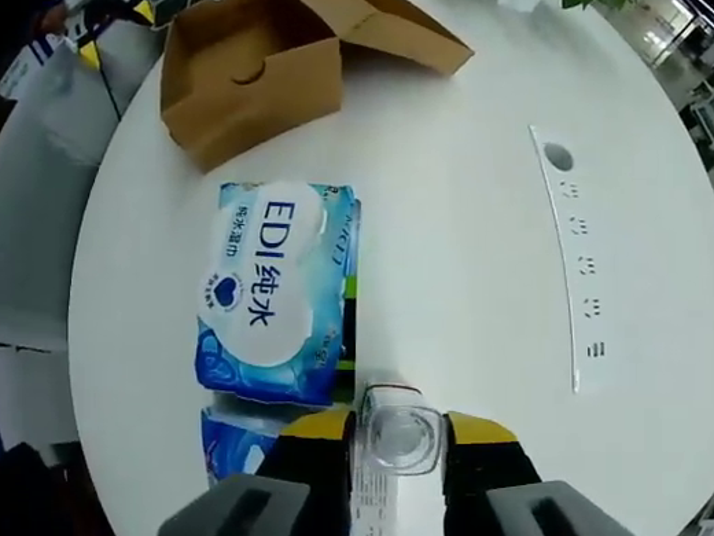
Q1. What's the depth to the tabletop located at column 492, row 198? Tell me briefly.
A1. Close to 0.237 m.

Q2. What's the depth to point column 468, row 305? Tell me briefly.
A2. Close to 0.215 m.

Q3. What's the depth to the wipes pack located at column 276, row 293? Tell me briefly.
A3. Close to 0.153 m.

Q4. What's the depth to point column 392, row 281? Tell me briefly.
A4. Close to 0.221 m.

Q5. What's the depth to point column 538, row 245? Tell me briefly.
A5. Close to 0.226 m.

